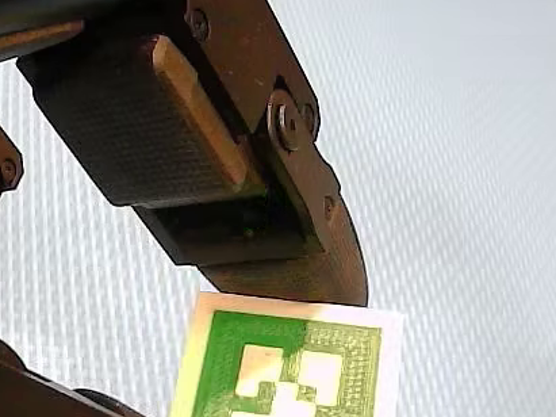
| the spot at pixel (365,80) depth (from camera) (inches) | 17 |
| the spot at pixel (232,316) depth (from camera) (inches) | 5 |
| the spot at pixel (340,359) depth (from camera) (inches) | 5 |
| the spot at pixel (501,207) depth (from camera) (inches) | 15 |
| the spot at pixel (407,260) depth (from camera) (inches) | 13 |
